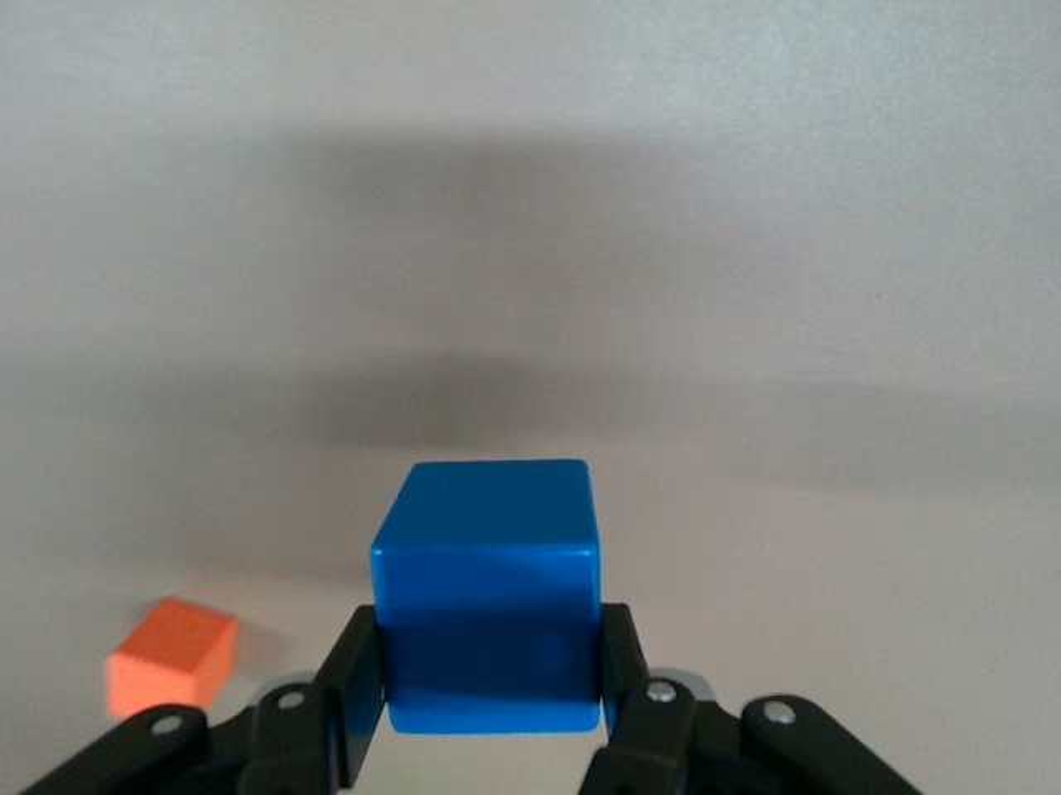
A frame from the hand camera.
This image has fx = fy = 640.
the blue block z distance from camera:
14 centimeters
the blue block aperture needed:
5 centimeters
